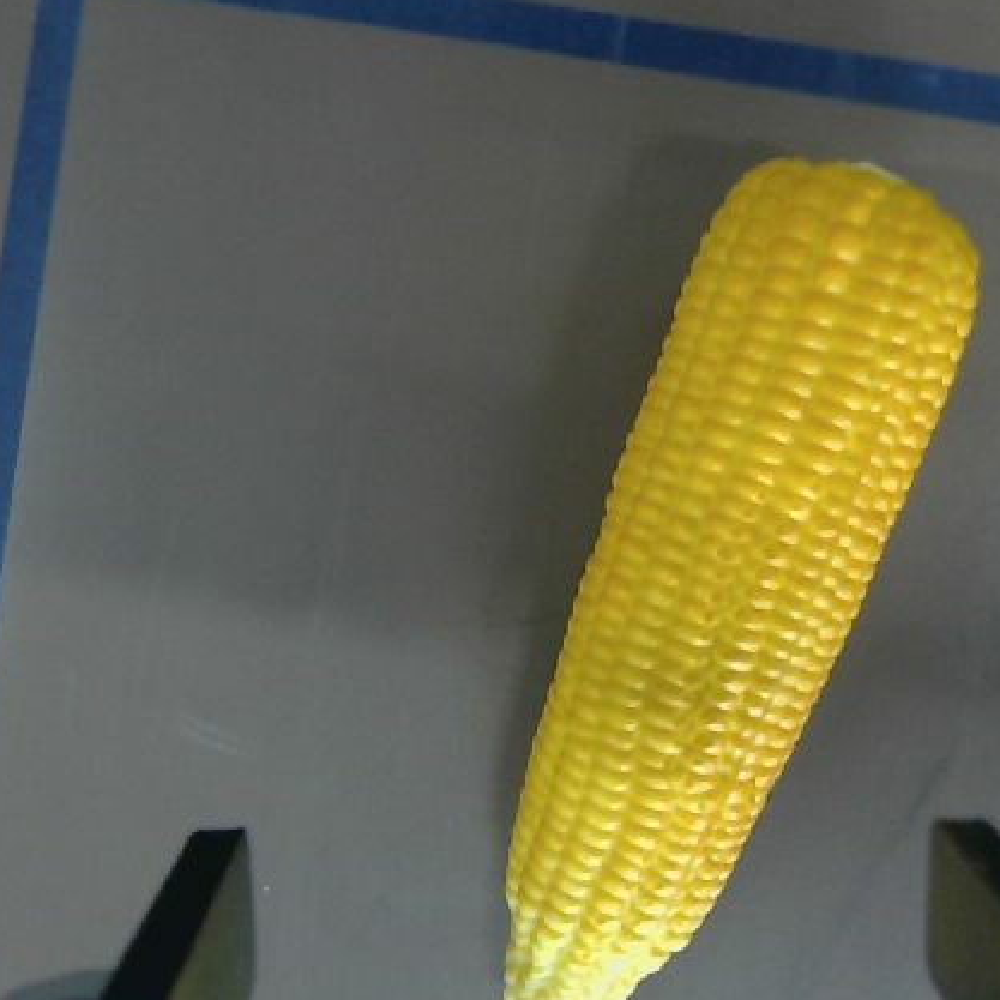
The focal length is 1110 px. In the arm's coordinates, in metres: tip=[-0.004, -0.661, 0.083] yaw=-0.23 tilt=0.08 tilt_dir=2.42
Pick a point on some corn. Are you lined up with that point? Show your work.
Corn: at (814, 346)
Where the gripper would land: (577, 761)
Offset right in the image ≈ 0.040 m
Offset up in the image ≈ 0.073 m
Image right, in the arm's axes = (cos(yaw), sin(yaw)) = (cos(-0.23), sin(-0.23)) = (0.974, -0.228)
Image up, in the arm's axes = (-sin(yaw), cos(yaw)) = (0.228, 0.974)
Move = offset right * image right + offset up * image up = 0.040 * (0.974, -0.228) + 0.073 * (0.228, 0.974) = (0.056, 0.062) m
Goal = tip + move = (-0.004, -0.661) + (0.056, 0.062) = (0.052, -0.599) m
Length of the move = sqrt(0.056^2 + 0.062^2) = 0.084 m
Lined up (within 0.02 m)? 0.084 >= 0.02, so no
